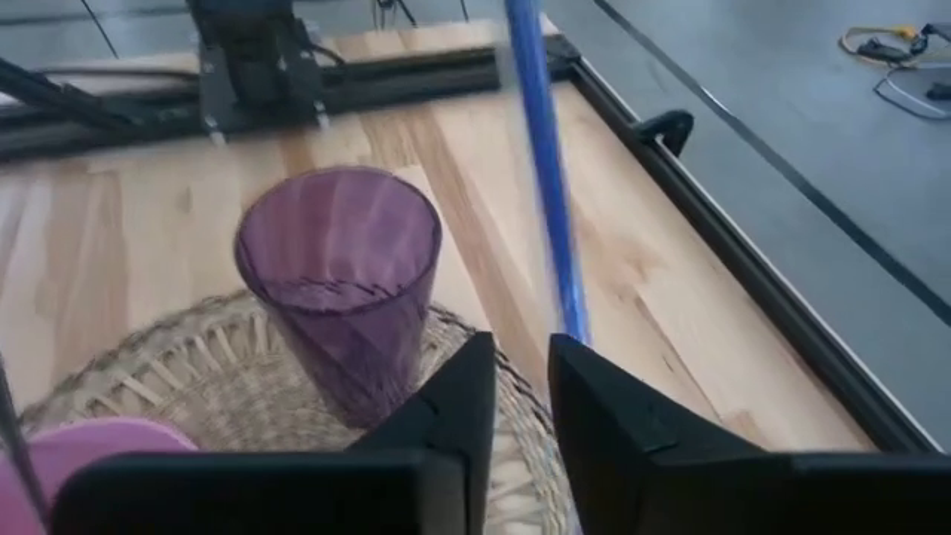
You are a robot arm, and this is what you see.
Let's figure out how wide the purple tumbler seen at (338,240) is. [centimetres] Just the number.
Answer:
8.1
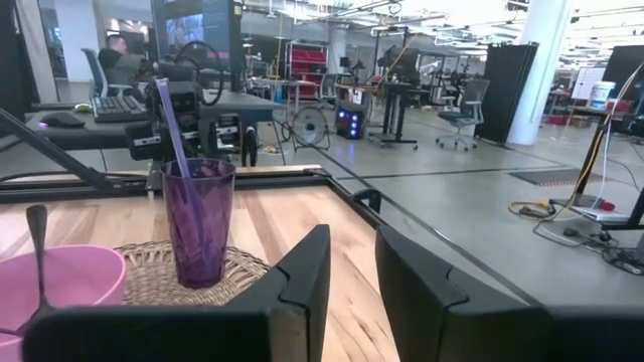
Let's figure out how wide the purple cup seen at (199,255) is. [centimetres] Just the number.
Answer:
7.0
